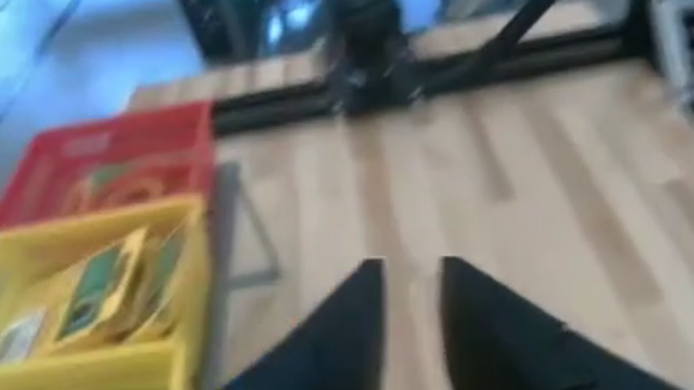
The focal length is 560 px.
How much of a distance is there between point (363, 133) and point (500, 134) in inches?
7.03

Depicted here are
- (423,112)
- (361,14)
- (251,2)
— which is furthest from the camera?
(251,2)

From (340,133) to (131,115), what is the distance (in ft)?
1.094

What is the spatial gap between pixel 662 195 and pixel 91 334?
1.780 ft

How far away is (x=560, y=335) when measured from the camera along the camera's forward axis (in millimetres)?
72

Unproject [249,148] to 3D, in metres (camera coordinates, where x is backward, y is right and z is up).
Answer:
(-0.762, -0.131, 0.063)

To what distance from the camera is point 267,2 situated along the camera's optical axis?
2.704 m

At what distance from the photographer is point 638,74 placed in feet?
2.360

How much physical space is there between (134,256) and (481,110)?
1.696 feet

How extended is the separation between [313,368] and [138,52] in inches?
122.29

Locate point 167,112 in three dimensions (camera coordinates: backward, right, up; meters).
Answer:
(-0.460, -0.147, 0.068)

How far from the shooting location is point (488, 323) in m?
0.077

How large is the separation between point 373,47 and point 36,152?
422mm

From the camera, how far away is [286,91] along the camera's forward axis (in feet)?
2.675

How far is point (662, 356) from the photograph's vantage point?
1.469ft

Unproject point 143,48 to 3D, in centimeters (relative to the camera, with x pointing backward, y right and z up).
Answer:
(-288.8, -104.9, 75.5)

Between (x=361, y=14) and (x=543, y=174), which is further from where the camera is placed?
(x=361, y=14)

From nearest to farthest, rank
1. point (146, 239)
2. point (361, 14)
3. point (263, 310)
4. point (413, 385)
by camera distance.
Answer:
point (146, 239) < point (413, 385) < point (263, 310) < point (361, 14)

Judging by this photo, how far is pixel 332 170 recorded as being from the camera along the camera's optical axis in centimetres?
69.6

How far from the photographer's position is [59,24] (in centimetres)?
336.8

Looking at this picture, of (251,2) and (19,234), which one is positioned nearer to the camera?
(19,234)

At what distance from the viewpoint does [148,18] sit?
316.2 cm
